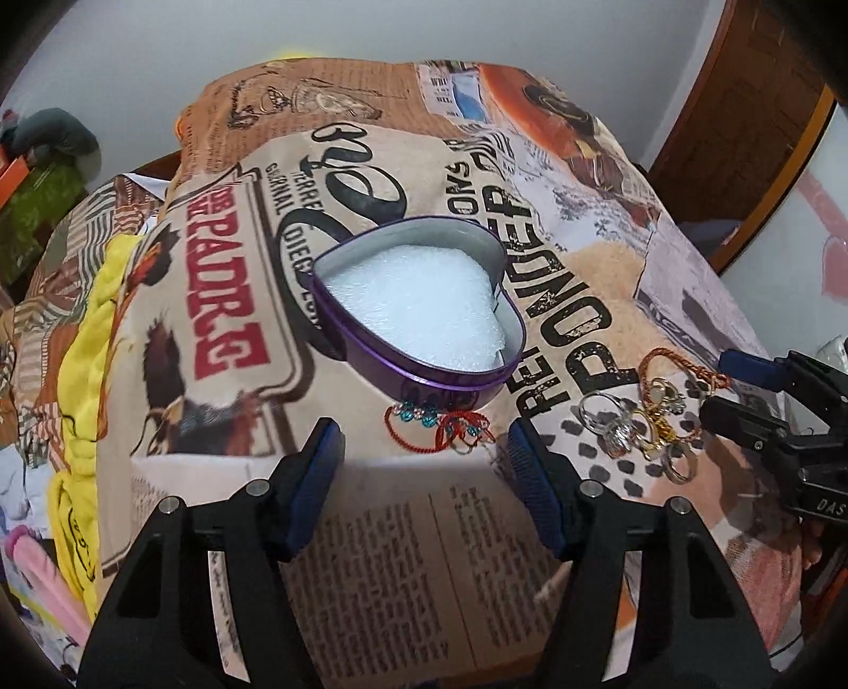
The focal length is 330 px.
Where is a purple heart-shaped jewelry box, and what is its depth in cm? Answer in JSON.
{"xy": [402, 376], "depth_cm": 13.0}
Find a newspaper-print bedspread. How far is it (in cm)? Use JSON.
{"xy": [422, 570], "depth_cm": 10.1}
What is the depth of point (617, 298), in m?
0.169
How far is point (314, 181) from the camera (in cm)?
19.5
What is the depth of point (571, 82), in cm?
108.7
